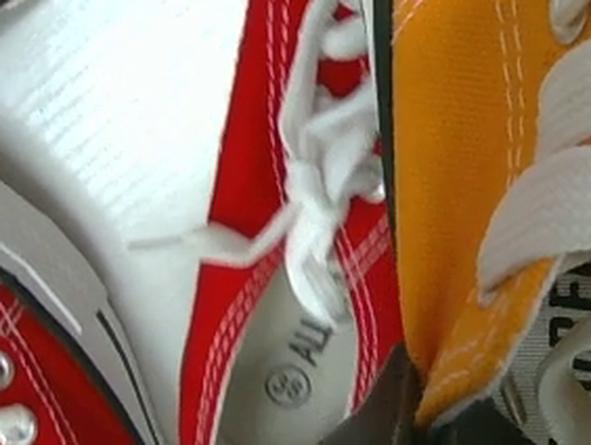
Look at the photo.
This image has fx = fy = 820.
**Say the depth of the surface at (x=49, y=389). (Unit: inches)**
8.9 in

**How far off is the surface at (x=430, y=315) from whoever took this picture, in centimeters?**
11.9 cm

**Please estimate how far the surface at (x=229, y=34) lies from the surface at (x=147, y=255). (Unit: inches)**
2.7 in

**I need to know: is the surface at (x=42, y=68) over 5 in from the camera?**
Yes

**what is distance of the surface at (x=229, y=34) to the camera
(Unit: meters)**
0.226 m

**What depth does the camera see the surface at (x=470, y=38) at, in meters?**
0.110 m

